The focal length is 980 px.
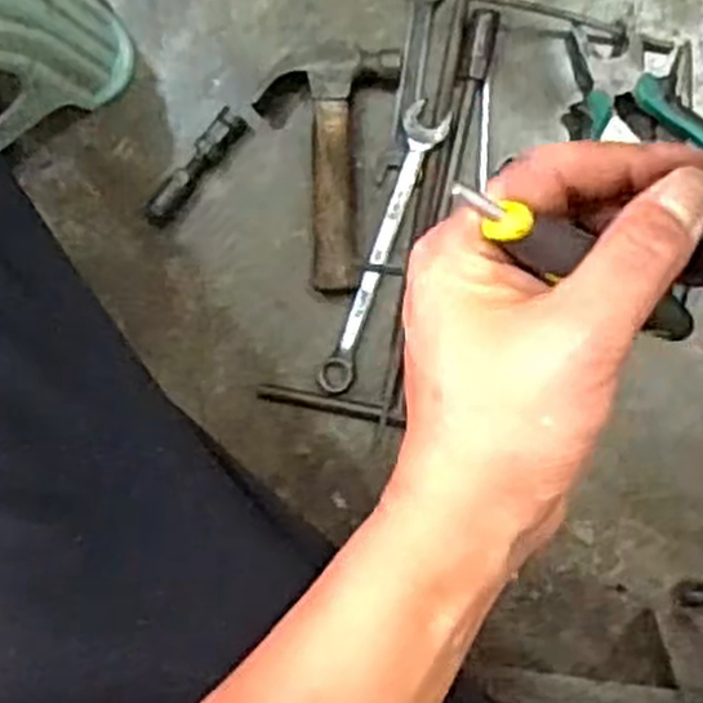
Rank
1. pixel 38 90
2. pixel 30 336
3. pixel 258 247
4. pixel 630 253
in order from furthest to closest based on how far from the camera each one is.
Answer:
pixel 258 247, pixel 38 90, pixel 30 336, pixel 630 253

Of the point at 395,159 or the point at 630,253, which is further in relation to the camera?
the point at 395,159

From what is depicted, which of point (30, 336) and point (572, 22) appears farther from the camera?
point (572, 22)

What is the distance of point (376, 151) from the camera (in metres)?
0.707

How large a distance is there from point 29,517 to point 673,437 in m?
0.459

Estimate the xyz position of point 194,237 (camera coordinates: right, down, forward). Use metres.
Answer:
(-0.118, -0.085, 0.724)

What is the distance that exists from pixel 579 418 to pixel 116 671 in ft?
0.703

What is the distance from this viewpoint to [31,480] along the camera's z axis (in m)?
0.382

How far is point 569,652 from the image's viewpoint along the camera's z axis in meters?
0.685

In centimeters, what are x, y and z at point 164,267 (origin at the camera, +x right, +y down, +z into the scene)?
(-13.9, -6.2, 72.1)

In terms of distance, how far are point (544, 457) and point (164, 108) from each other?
20.50 inches

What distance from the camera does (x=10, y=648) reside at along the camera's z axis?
1.208 feet

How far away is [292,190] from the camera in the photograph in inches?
28.56

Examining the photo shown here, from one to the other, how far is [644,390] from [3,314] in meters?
0.441

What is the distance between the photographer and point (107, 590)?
1.285 ft

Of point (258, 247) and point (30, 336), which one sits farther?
point (258, 247)

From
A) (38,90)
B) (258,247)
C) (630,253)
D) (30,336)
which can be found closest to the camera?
(630,253)

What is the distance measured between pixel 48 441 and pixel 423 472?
6.60 inches

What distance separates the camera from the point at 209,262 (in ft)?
2.381

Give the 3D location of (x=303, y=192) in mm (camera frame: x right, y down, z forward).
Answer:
(-36, -118, 725)

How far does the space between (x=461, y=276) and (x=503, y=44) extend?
0.445m

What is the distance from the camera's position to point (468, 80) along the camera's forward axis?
0.695m

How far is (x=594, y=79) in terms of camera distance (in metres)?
0.676
